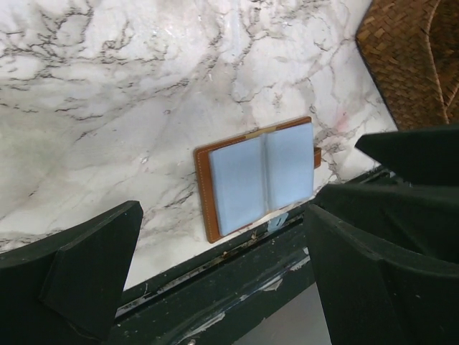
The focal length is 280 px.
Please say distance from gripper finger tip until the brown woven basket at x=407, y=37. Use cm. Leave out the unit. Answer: 31.0
